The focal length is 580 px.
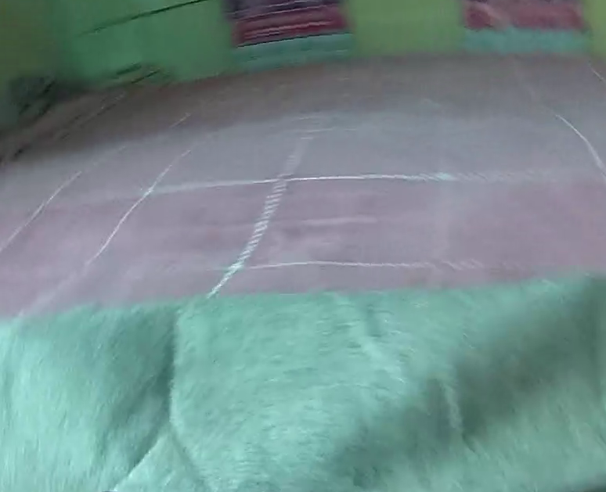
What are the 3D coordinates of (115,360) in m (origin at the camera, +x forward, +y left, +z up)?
(0.314, 0.107, -0.064)

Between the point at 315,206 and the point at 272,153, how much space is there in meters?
0.215

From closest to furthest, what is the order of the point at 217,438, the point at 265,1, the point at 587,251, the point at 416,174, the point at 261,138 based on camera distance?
1. the point at 217,438
2. the point at 587,251
3. the point at 416,174
4. the point at 261,138
5. the point at 265,1

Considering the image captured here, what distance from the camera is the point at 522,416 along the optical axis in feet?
0.799

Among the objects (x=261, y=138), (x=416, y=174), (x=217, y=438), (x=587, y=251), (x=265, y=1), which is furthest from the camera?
(x=265, y=1)

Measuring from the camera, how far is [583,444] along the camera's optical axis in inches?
8.84

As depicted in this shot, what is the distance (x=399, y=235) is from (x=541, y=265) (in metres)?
0.126

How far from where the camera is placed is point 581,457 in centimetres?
21.7

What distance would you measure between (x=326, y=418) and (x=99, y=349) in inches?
5.97

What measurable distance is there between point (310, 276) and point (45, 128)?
1.093 m

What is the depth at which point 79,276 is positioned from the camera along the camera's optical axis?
521 mm

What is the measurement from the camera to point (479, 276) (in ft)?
1.372

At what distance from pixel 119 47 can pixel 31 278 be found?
184.8 cm

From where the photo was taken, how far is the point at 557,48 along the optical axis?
1.762m

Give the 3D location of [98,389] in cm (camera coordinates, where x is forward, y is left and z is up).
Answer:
(29.1, 11.0, -7.6)

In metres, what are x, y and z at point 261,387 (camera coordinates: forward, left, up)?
(0.276, 0.020, -0.069)

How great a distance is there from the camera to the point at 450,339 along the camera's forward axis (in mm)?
293

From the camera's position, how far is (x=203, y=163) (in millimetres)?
780

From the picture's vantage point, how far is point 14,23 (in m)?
1.775

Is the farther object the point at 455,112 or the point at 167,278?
the point at 455,112

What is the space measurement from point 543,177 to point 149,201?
450mm

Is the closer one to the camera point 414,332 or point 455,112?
point 414,332

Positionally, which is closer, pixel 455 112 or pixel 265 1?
pixel 455 112
